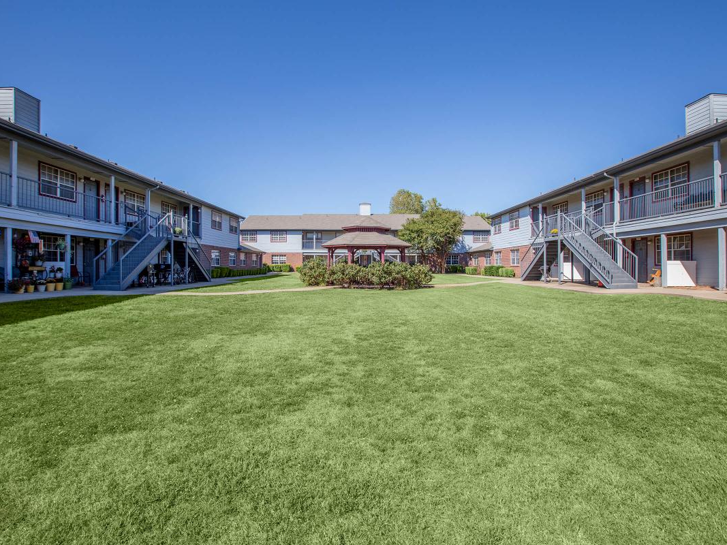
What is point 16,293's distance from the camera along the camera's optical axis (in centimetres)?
1257

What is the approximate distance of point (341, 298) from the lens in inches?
512

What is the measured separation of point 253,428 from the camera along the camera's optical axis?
3399 millimetres

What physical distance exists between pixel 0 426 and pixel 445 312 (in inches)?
340

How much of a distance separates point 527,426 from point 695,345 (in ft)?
15.3

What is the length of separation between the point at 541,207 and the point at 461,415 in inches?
957

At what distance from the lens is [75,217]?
1584cm

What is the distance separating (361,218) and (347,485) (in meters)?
42.5

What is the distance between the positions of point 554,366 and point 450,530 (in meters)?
3.71

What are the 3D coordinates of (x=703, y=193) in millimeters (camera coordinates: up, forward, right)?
(3258, 14594, 14082)

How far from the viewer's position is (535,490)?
2.56 meters

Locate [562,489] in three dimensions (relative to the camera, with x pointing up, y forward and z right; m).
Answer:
(-1.58, 2.56, 1.45)

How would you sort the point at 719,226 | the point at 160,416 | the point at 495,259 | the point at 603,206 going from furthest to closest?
1. the point at 495,259
2. the point at 603,206
3. the point at 719,226
4. the point at 160,416

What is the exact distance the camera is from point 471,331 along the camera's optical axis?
7.31 m

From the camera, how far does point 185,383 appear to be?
4492 millimetres

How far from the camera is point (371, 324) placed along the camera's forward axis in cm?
816

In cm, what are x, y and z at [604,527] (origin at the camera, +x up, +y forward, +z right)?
(-160, 220, 151)

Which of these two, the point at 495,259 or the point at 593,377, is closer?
the point at 593,377

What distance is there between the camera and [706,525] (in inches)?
86.5

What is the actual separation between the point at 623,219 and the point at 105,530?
22648 mm

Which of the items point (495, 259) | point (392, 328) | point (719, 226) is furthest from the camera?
point (495, 259)

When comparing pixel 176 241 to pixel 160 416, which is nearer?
pixel 160 416

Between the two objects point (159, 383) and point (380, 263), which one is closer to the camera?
point (159, 383)
